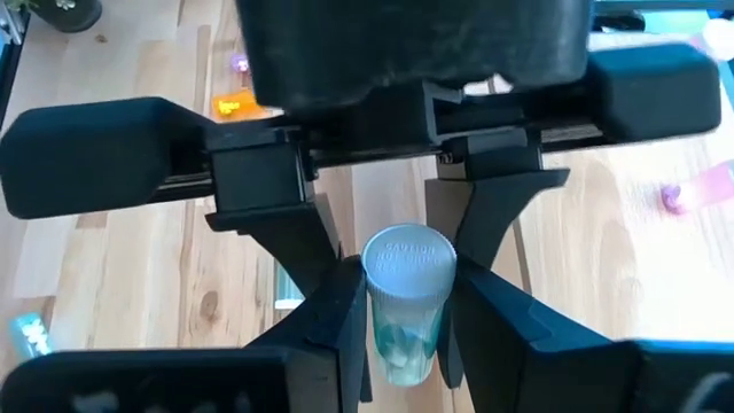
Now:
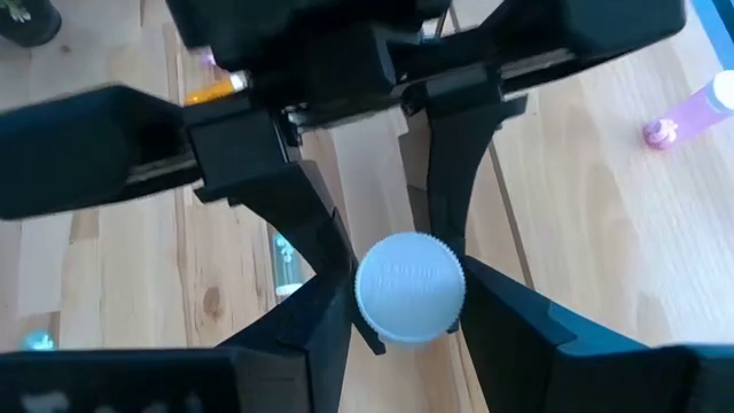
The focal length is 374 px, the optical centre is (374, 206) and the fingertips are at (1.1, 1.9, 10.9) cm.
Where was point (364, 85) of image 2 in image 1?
[405, 138]
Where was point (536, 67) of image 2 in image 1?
[573, 137]
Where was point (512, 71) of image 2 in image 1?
[550, 137]
